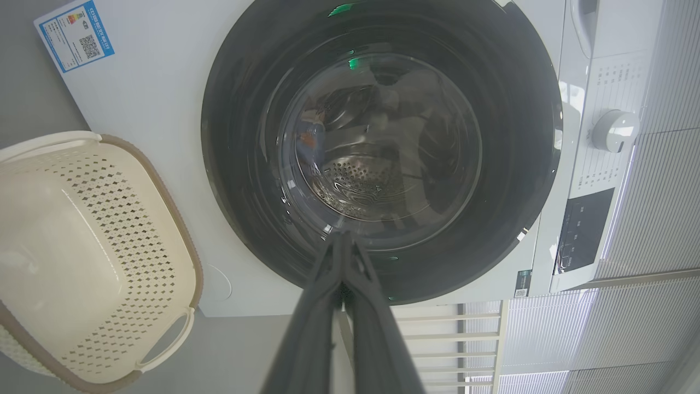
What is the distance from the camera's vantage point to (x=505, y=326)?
151.4 cm

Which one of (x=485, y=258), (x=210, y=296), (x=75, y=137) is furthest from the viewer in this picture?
(x=210, y=296)

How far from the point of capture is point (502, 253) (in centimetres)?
37.5

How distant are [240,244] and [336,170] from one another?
0.21 meters

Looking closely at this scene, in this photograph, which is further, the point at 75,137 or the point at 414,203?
the point at 414,203

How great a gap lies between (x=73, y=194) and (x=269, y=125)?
307 mm

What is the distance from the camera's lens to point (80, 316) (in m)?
0.35

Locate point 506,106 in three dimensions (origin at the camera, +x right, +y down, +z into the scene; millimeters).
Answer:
(182, -98, 304)

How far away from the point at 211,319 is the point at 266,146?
482 millimetres

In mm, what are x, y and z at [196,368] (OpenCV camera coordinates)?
(-318, 366, 535)

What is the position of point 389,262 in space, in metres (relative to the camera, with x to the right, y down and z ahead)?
(0.062, 0.112, 0.422)

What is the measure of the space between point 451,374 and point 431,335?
477 millimetres

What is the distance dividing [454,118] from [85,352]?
0.57m

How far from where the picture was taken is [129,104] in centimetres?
36.6

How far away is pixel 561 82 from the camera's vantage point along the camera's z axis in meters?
0.31

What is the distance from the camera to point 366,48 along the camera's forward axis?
1.035ft

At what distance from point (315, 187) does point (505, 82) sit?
11.62 inches

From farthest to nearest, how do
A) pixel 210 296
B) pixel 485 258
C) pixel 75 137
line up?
pixel 210 296, pixel 485 258, pixel 75 137

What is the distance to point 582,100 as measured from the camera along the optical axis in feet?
1.03

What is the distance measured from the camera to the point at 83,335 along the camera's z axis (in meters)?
0.34

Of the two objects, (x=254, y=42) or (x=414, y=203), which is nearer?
(x=254, y=42)

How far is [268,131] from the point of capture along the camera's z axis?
1.156 ft

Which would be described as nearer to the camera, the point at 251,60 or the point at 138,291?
the point at 251,60
